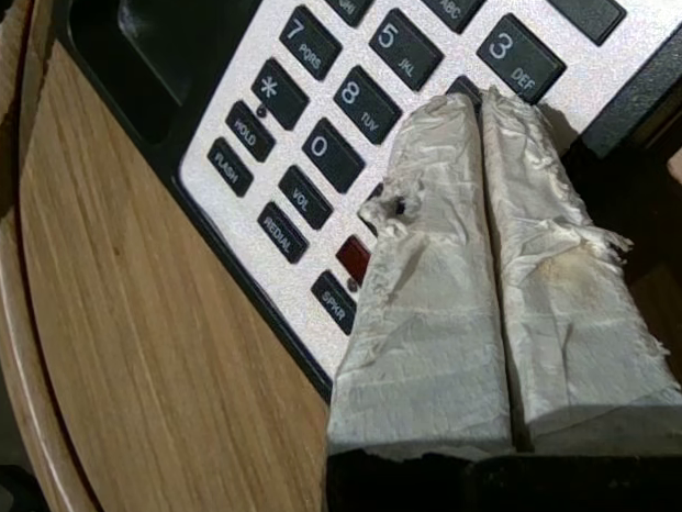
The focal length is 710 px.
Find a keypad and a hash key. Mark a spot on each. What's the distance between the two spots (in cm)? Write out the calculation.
Keypad: at (399, 43), depth ≈ 14.3 cm
Hash key: at (512, 51), depth ≈ 13.0 cm
Gap across the image ≈ 2.1 cm
Depth gap = 14.3 - 13.0 = 1.3 cm
Total distance = √(gap across the image² + depth gap²) = √(2.1² + 1.3²) = 2.5 cm
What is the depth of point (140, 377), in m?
0.253
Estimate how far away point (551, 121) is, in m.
0.129
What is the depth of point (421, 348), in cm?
7.8
